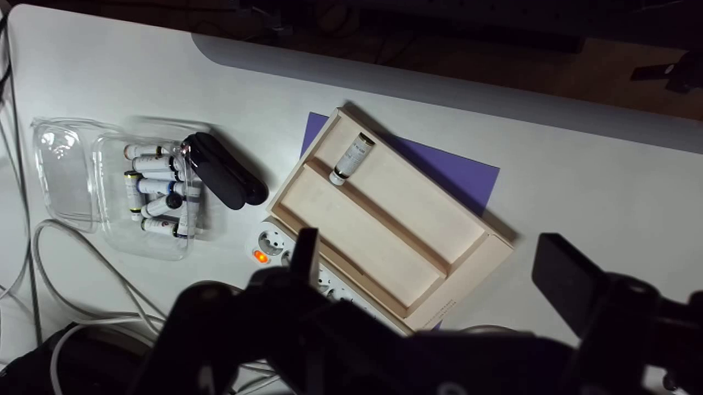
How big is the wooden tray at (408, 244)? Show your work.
Real span ≈ 28.5 cm
Opposite edges: (300, 160), (466, 293)
Span in pixels = √((466 − 300)² + (293 − 160)²) = 213 px
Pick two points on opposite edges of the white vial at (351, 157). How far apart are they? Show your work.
Real span ≈ 7.8 cm
Opposite edges: (332, 183), (368, 137)
Span in pixels = √((368 − 332)² + (183 − 137)²) = 58 px
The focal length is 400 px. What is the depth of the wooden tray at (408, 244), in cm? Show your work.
Distance = focal length × real span ÷ span in pixels = 400 × 28.5 ÷ 213 = 53.5 cm
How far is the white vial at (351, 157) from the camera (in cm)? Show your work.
Distance = focal length × real span ÷ span in pixels = 400 × 7.8 ÷ 58 = 53.8 cm
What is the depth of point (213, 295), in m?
0.11
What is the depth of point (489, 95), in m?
0.48
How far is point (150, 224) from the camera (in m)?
0.63
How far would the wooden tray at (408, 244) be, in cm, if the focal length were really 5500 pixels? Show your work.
Distance = focal length × real span ÷ span in pixels = 5500 × 28.5 ÷ 213 = 735.9 cm
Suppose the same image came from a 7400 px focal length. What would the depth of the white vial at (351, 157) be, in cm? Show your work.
Distance = focal length × real span ÷ span in pixels = 7400 × 7.8 ÷ 58 = 995.2 cm
